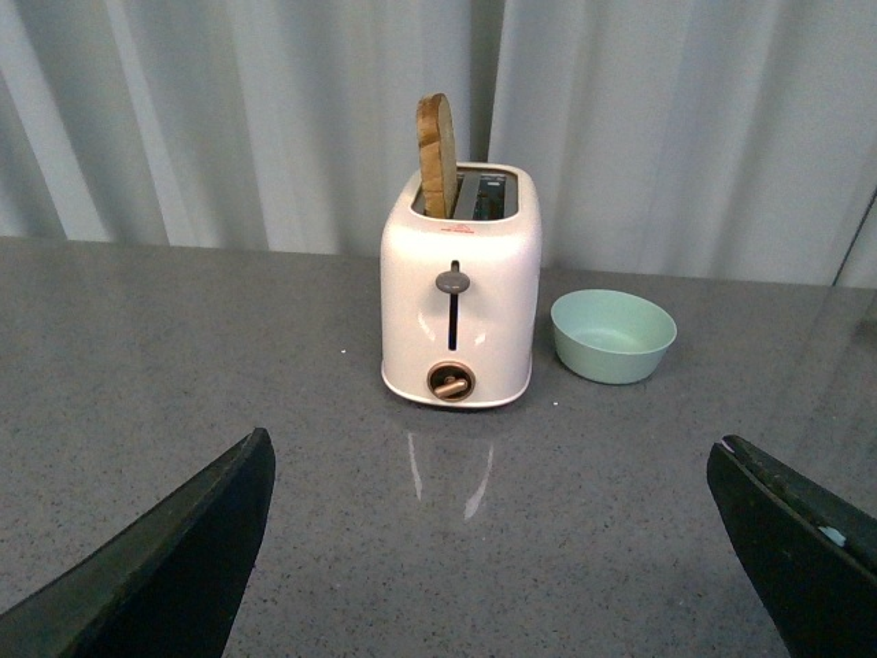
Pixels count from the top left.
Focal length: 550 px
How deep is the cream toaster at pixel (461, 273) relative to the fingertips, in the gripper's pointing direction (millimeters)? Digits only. 277
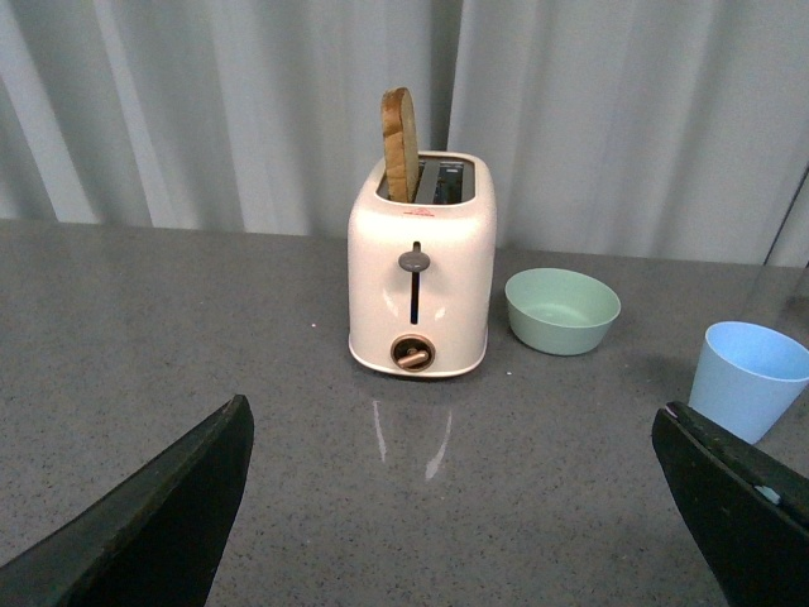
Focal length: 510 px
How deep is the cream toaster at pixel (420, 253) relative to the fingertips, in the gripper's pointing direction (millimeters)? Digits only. 281
